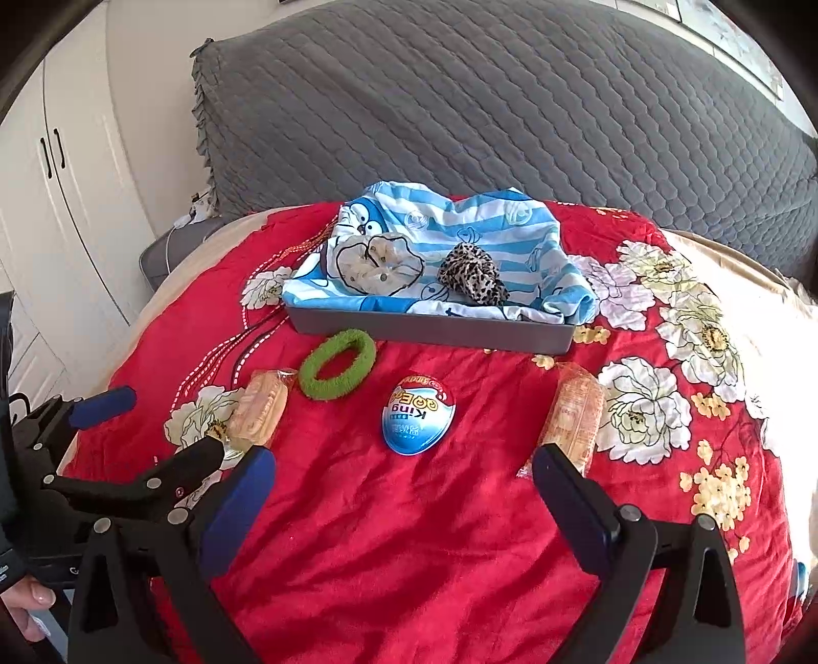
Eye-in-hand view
Should the photographer's focus distance for the blue egg-shaped pack be set farther or nearer compared with that for the white scrunchie seen at (377,262)?
(A) nearer
(B) farther
(A)
Reading the photo row by row from the top, which of the blue egg-shaped pack or the white scrunchie seen at (377,262) would you reach first?
(A) the blue egg-shaped pack
(B) the white scrunchie
(B)
Rebuilding this photo as paper cutout layers, should the blue egg-shaped pack be placed behind the white scrunchie seen at (377,262)?
(A) yes
(B) no
(B)
